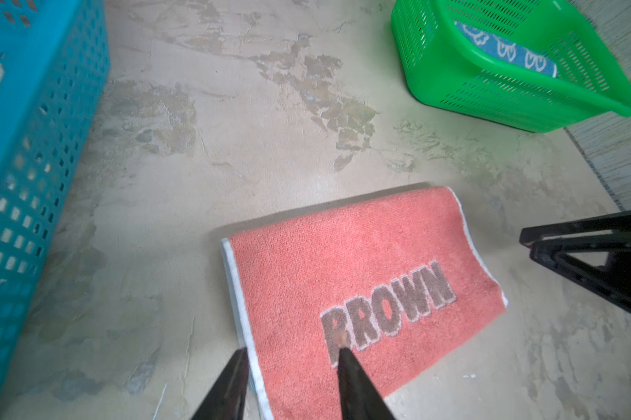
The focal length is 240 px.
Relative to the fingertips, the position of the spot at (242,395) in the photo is lower.
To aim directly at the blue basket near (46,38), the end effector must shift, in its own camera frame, up.
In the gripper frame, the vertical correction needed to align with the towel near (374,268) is 2.6 inches down.
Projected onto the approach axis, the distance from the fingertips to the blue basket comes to 2.8 inches.
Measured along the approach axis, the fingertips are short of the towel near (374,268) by 4.4 inches.
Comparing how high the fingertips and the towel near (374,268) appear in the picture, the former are lower.
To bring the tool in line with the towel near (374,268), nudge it right.
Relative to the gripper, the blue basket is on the left.
